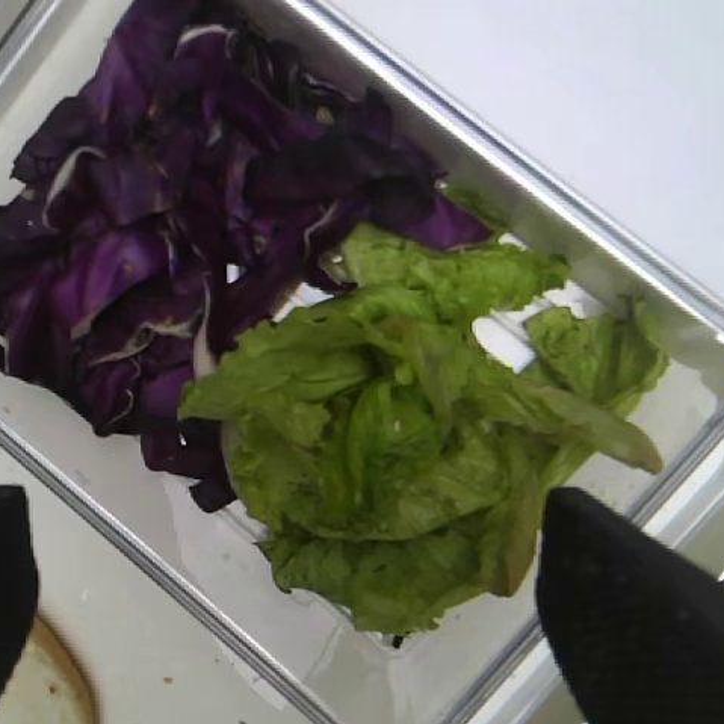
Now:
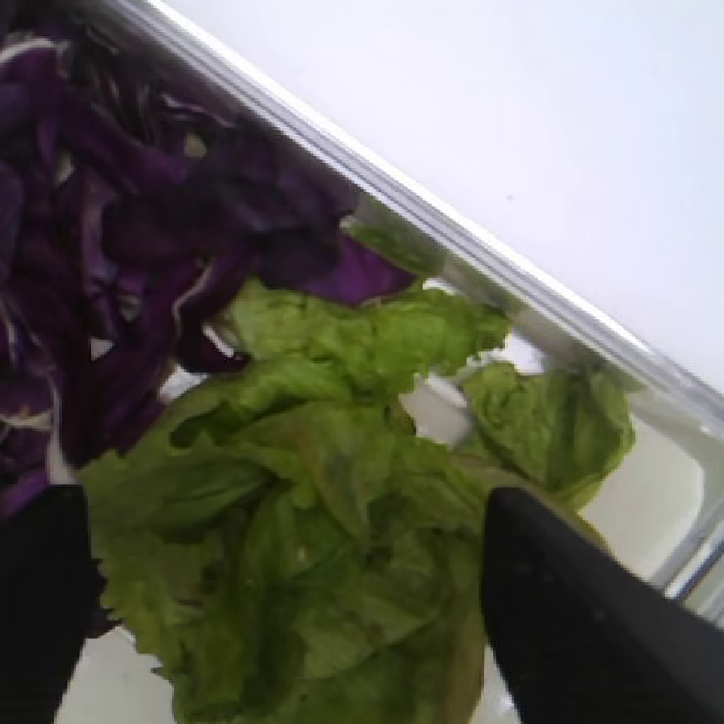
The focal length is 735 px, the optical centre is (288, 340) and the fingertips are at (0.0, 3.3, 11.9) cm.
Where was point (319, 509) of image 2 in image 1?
[416, 386]
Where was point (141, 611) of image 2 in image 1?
[252, 487]
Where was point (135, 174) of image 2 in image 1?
[278, 134]
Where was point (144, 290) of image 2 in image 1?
[273, 229]
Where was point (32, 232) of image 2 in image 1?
[196, 172]
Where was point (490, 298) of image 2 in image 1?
[557, 246]
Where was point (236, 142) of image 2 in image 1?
[361, 111]
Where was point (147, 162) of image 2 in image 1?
[290, 124]
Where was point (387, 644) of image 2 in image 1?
[459, 516]
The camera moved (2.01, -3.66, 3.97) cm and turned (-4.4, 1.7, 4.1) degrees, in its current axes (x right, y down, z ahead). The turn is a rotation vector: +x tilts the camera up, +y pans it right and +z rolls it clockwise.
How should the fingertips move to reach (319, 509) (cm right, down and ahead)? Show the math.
Match in image 1: (416, 386)
Lens distortion: small
Without the rotation = (416, 386) rotated by (4.4, -1.7, -4.1) degrees = (394, 321)
Shift in y = 321 - 509 = -188 px
Pixels from centre = 321 - 340 = -19 px
Depth = (focal length * move down - pixels from centre * move ahead) / shift = (735 * (-3.66) - (-19) * 3.97) / (-188) = (-2690.1 - (-75.43)) / (-188) = -2614.67 / (-188) = 13.9 cm
Right of the camera = (x - centre x) * depth / focal length = (319 - 288) * 13.9 / 735 = 0.6 cm
Down from the camera = (y - centre y) * depth / focal length = (509 - 340) * 13.9 / 735 = 3.2 cm
Offset = (right, down, depth) - fingertips = (0.6, 3.2, 13.9) - (0.0, 3.3, 11.9) = (0.6, -0.1, 2.0) cm
Between the fingers? no
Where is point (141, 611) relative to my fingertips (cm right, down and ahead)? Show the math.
Match in image 1: (252, 487)
Lens distortion: small
Without the rotation = (252, 487) rotated by (4.4, -1.7, -4.1) degrees = (239, 432)
Shift in y = 432 - 611 = -179 px
Pixels from centre = 432 - 340 = 92 px
Depth = (focal length * move down - pixels from centre * move ahead) / shift = (735 * (-3.66) - 92 * 3.97) / (-179) = (-2690.1 - 365.24) / (-179) = -3055.34 / (-179) = 17.1 cm
Right of the camera = (x - centre x) * depth / focal length = (141 - 288) * 17.1 / 735 = -3.4 cm
Down from the camera = (y - centre y) * depth / focal length = (611 - 340) * 17.1 / 735 = 6.3 cm
Offset = (right, down, depth) - fingertips = (-3.4, 6.3, 17.1) - (0.0, 3.3, 11.9) = (-3.4, 3.0, 5.2) cm
Between the fingers? no
